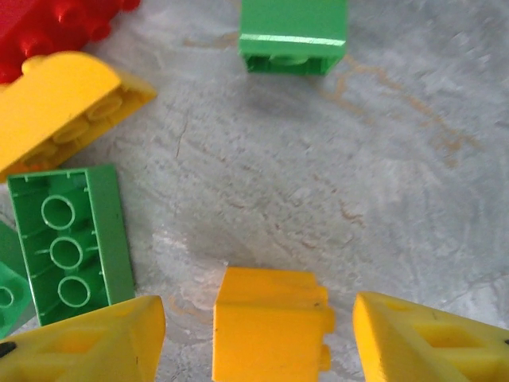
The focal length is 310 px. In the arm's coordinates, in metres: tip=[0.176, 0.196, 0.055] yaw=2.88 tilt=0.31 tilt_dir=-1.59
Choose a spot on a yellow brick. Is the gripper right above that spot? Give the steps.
Yellow brick: pixel (270, 328)
Where the gripper would land: (265, 258)
Offset right in the image ≈ 0.003 m
Offset up in the image ≈ -0.014 m
Image right, in the arm's axes = (cos(yaw), sin(yaw)) = (cos(2.88), sin(2.88)) = (-0.966, 0.259)
Image up, in the arm's axes = (-sin(yaw), cos(yaw)) = (-0.259, -0.966)
Move = offset right × image right + offset up × image up = 0.003 × (-0.966, 0.259) + (-0.014) × (-0.259, -0.966) = (0.001, 0.014) m
Target = tip + move = (0.176, 0.196) + (0.001, 0.014) = (0.177, 0.210) m
Length of the move = √(0.001² + 0.014²) = 0.014 m
Lined up (within 0.02 m)? 0.014 < 0.02, so yes
